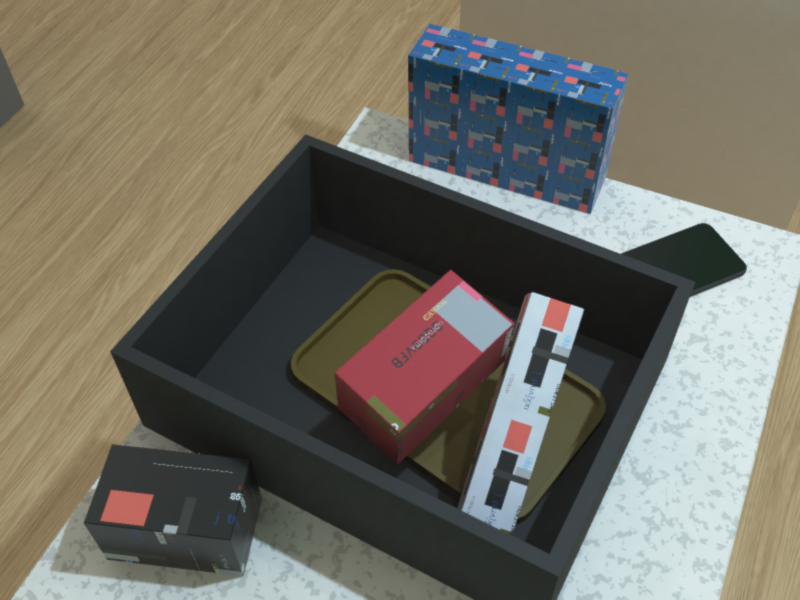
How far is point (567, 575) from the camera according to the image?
77.2cm

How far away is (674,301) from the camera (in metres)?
0.80

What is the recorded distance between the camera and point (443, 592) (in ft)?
2.53

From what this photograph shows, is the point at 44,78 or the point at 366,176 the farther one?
the point at 44,78

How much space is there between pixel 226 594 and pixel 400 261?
0.38 metres

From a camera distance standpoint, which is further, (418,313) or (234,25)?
(234,25)

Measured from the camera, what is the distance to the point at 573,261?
33.73 inches

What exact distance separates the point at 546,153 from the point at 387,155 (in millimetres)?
197

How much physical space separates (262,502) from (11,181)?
1.53 meters

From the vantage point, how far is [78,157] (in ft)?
7.01

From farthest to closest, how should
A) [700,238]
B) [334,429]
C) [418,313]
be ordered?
[700,238]
[334,429]
[418,313]

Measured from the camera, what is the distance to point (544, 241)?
2.812 feet

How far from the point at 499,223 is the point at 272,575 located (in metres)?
0.37

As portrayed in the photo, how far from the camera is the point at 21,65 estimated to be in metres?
2.35

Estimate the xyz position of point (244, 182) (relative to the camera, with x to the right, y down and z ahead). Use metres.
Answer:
(-0.343, -0.259, 2.081)

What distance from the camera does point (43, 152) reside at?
7.052ft

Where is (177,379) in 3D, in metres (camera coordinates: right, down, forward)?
(-0.180, 0.064, 0.761)
